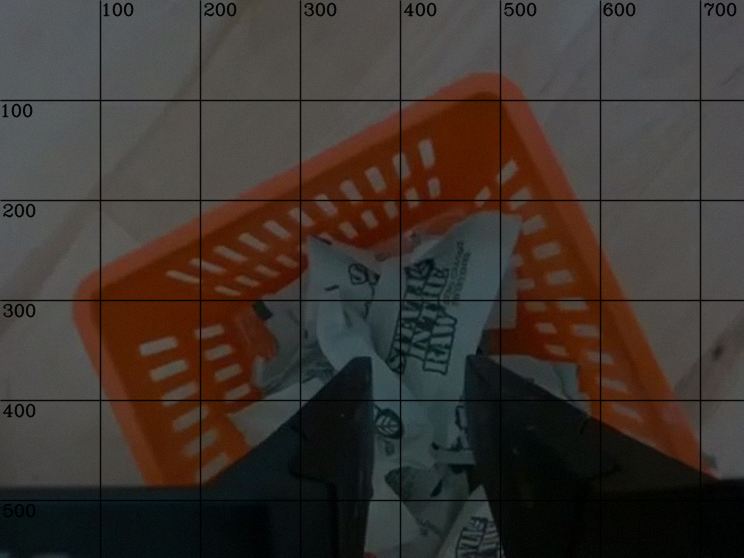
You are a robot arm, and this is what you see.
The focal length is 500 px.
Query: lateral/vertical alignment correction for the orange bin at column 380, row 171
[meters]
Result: left 0.007 meters / up 0.039 meters
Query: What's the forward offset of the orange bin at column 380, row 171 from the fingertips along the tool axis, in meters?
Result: 0.030 meters
